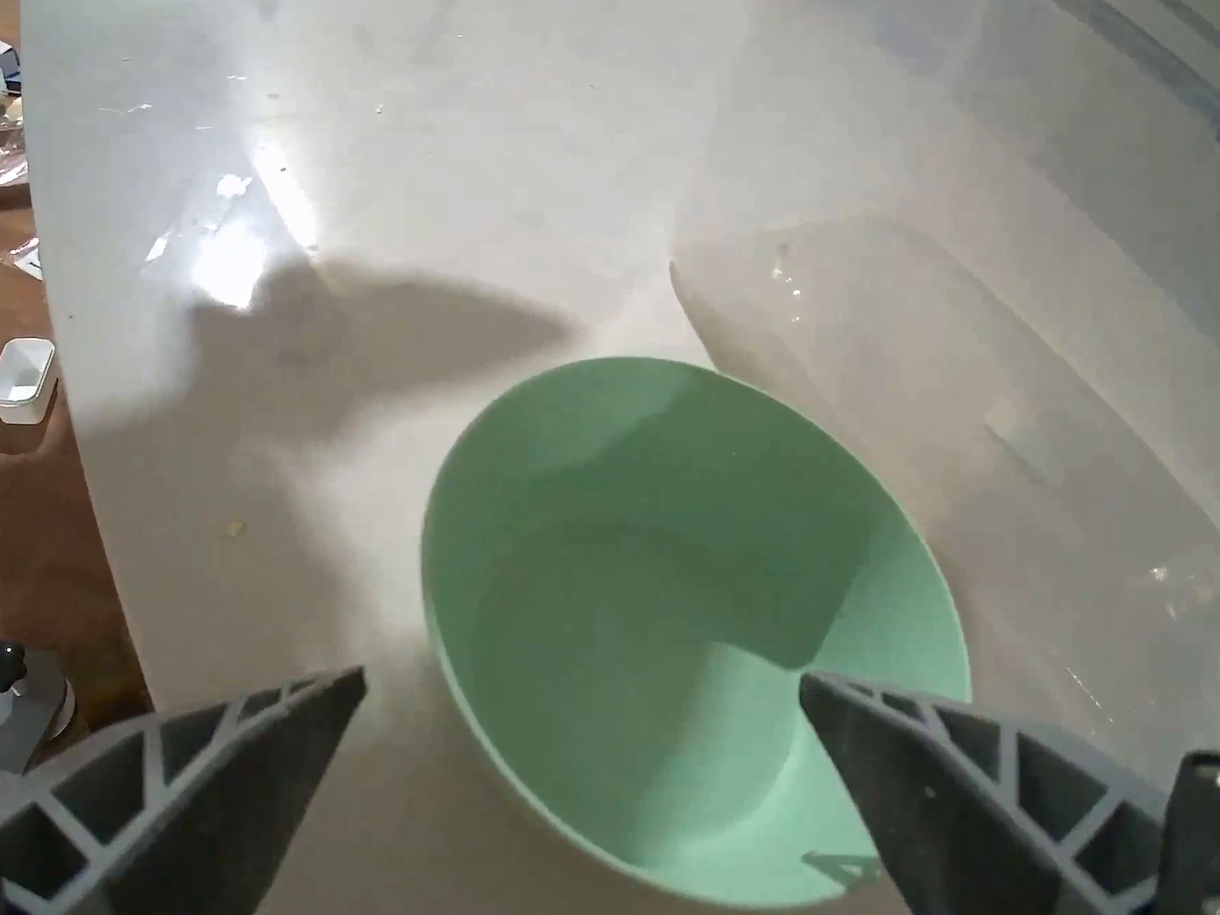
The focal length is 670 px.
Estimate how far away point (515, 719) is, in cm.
14.7
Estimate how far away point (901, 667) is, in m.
0.150
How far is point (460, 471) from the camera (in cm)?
13.3
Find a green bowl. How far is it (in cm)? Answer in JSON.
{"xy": [649, 545], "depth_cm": 18.7}
